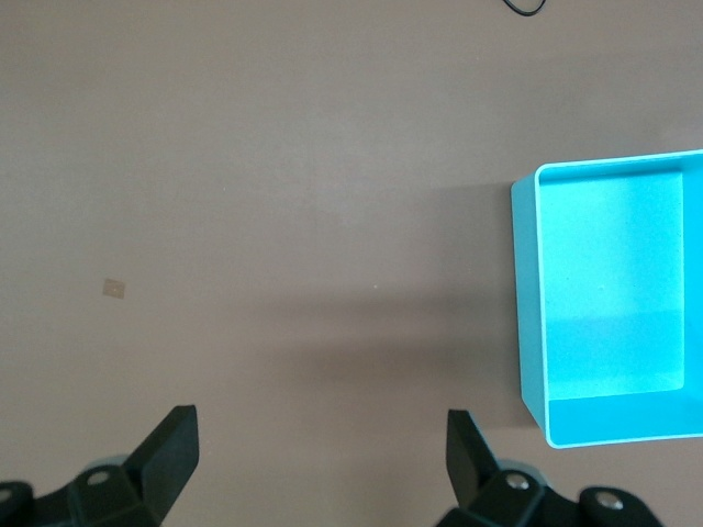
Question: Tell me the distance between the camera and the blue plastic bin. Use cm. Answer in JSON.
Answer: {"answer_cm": 55.8}

